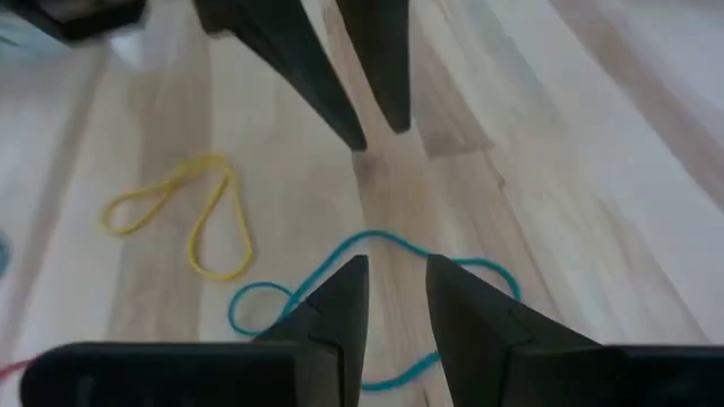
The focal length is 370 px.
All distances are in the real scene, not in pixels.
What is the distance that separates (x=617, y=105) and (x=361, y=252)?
0.183 metres

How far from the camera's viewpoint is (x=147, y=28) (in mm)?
314

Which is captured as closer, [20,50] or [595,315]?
[595,315]

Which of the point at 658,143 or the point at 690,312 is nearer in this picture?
the point at 690,312

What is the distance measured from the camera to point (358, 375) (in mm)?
82

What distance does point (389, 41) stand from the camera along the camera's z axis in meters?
0.136

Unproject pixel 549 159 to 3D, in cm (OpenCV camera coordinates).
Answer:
(10.6, -2.6, 20.8)

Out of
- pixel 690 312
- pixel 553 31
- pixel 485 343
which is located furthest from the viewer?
pixel 553 31

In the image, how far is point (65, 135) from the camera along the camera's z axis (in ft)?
0.826

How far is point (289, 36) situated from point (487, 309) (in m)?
0.104

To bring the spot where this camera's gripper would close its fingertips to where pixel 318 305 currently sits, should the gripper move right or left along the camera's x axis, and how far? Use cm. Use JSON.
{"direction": "left", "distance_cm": 1.9}

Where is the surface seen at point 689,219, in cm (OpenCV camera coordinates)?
(16.3, 0.7, 18.2)

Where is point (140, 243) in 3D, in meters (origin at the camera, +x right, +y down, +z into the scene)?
(-0.121, 0.020, 0.201)

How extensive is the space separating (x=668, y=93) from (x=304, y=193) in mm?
231

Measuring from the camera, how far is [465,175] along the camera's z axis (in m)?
0.207

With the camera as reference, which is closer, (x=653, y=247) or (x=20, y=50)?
(x=653, y=247)

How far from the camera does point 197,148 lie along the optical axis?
0.235 meters

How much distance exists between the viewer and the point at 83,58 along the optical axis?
0.298 metres

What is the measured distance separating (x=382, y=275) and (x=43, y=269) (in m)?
0.183

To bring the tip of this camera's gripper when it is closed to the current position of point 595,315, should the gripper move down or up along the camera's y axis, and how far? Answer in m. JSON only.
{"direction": "down", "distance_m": 0.030}

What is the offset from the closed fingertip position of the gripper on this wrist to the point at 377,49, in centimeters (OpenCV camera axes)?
(-0.5, -7.8, 3.1)

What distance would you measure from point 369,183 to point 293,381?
176mm

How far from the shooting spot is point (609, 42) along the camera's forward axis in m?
0.256

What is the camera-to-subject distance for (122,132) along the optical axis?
0.815ft

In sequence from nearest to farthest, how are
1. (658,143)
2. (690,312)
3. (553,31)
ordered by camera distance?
1. (690,312)
2. (658,143)
3. (553,31)

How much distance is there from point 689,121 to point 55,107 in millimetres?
420

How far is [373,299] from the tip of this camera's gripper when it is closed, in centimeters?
7.0
